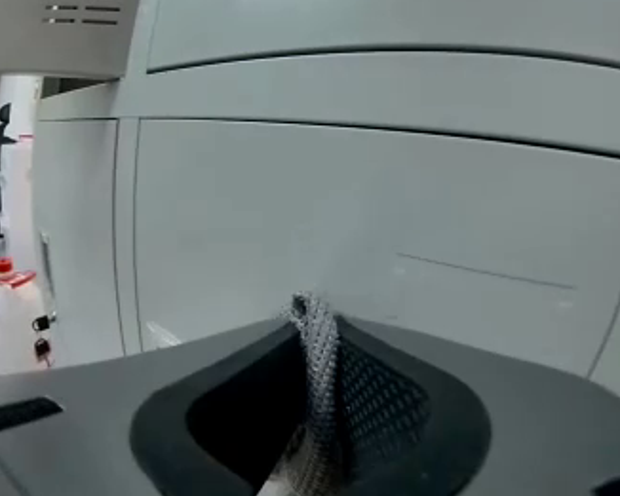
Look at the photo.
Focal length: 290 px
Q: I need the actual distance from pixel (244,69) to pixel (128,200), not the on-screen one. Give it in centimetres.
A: about 12.9 cm
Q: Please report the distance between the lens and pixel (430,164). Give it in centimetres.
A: about 9.3 cm
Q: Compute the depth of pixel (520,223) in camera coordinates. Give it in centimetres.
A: about 8.5 cm
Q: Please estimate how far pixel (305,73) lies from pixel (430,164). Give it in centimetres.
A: about 6.4 cm
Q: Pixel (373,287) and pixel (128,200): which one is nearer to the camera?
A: pixel (373,287)
